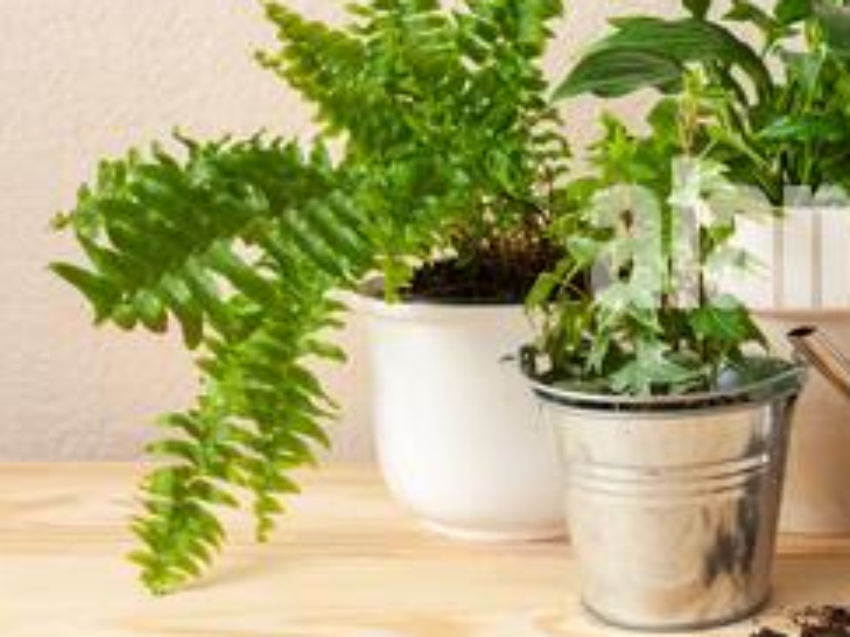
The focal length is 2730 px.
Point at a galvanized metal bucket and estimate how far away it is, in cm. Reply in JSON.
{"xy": [673, 498], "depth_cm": 114.4}
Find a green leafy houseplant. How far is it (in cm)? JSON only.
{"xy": [341, 204], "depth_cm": 117.8}
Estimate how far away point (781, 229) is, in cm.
124.3
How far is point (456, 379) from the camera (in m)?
1.26
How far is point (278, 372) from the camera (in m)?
1.21
